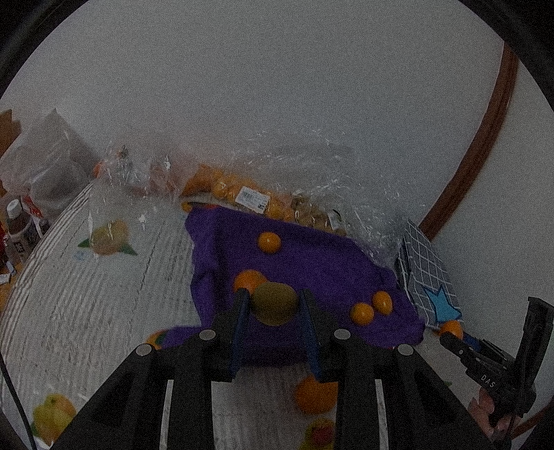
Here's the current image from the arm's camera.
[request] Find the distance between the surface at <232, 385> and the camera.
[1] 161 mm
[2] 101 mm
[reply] 1
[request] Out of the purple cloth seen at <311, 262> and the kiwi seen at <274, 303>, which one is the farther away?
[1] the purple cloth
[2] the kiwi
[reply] 1
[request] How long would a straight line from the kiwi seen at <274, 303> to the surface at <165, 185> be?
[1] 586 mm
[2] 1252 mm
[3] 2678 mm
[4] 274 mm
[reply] 4
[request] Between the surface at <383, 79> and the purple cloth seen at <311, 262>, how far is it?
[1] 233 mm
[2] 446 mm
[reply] 2
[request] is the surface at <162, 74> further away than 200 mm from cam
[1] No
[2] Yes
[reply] 2
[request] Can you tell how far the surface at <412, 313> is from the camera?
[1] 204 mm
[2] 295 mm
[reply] 2
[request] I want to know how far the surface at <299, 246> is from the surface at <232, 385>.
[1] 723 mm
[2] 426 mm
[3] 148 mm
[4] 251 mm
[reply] 4
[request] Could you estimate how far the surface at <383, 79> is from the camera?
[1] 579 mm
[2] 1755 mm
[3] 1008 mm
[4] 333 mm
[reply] 4
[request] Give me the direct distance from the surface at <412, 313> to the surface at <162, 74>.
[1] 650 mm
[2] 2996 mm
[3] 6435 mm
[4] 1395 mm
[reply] 1
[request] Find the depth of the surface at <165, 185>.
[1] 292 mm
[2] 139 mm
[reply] 1
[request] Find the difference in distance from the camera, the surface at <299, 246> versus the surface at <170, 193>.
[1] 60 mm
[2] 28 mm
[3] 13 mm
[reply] 1
